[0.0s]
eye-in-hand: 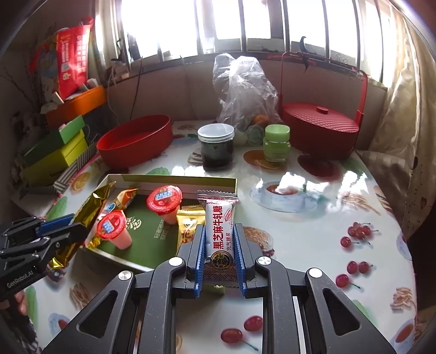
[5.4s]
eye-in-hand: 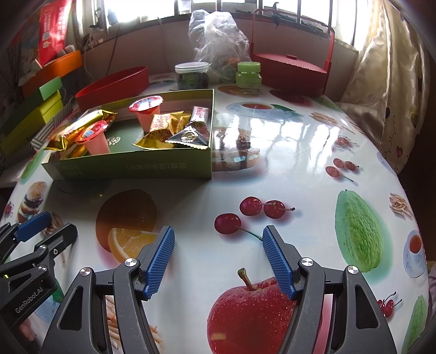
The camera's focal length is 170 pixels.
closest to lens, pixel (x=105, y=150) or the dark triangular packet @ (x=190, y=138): dark triangular packet @ (x=190, y=138)
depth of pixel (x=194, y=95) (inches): 8.9
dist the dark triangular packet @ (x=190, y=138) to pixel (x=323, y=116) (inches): 10.7
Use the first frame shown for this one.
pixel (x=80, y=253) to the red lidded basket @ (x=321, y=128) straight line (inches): 19.5
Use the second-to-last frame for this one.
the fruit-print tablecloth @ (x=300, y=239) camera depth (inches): 7.4
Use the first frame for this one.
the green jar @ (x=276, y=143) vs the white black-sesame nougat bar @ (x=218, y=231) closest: white black-sesame nougat bar
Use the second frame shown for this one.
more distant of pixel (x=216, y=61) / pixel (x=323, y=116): pixel (x=216, y=61)
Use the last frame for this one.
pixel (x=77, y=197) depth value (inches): 5.7
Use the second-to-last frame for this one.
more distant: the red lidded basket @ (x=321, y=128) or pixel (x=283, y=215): red lidded basket @ (x=321, y=128)
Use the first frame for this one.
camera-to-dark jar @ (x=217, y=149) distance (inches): 11.9
